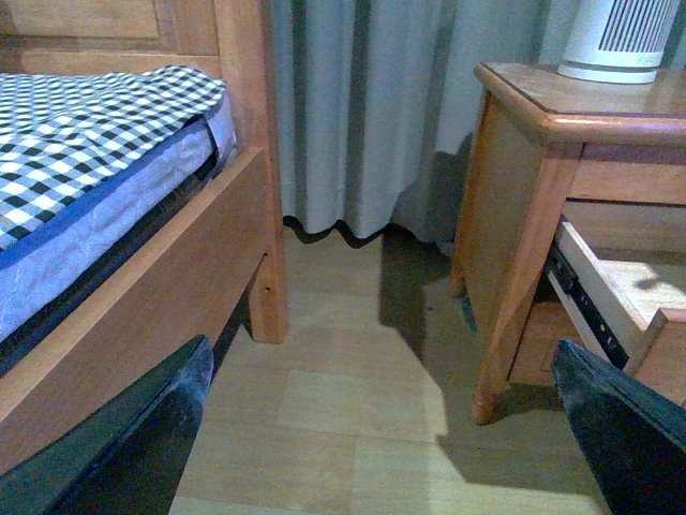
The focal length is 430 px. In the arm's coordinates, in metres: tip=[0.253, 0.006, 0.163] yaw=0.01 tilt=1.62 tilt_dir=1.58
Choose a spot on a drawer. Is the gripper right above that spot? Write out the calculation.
Drawer: pixel (611, 287)
Going straight down, the gripper lands: below the picture
Gap right in the picture ≈ 0.228 m
Gap up in the picture ≈ 0.234 m
Picture right, in the arm's axes = (cos(yaw), sin(yaw)) = (cos(0.01), sin(0.01)) = (1.000, 0.010)
Picture up, in the arm's axes = (-sin(yaw), cos(yaw)) = (-0.010, 1.000)
Move = gap right × picture right + gap up × picture up = 0.228 × (1.000, 0.010) + 0.234 × (-0.010, 1.000) = (0.226, 0.236) m
New position = tip + move = (0.253, 0.006) + (0.226, 0.236) = (0.479, 0.242) m
Length of the move = √(0.226² + 0.236²) = 0.327 m
Lined up (within 0.02 m)? 0.327 ≥ 0.02, so no
